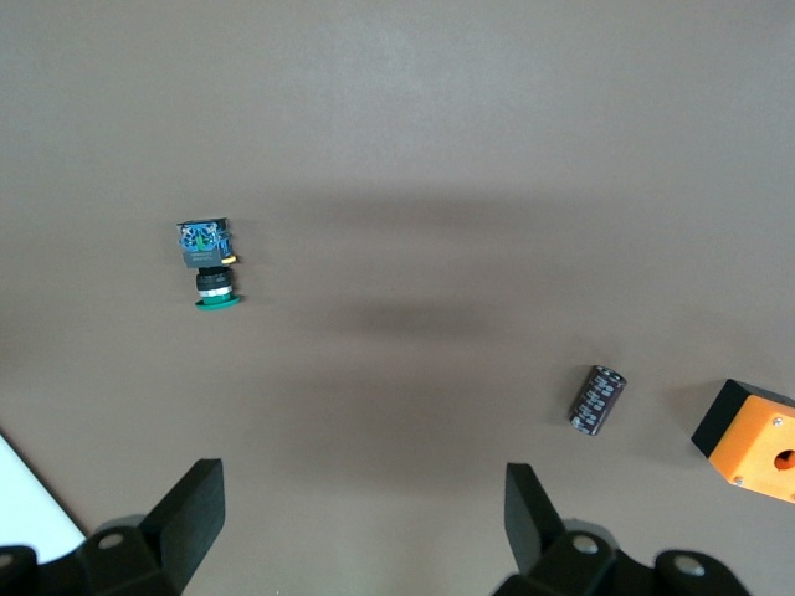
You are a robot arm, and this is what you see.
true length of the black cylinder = 65 mm
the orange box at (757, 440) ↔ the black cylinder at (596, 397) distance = 134 mm
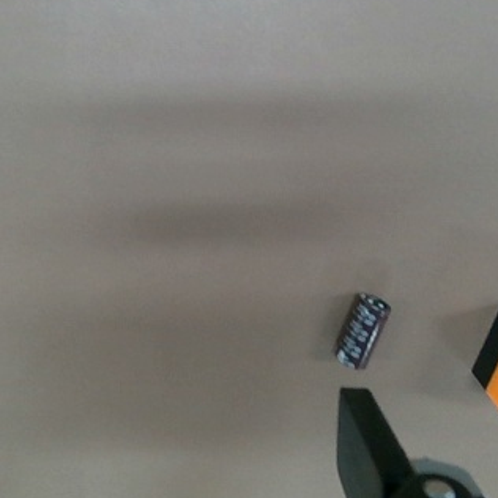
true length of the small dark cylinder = 69 mm
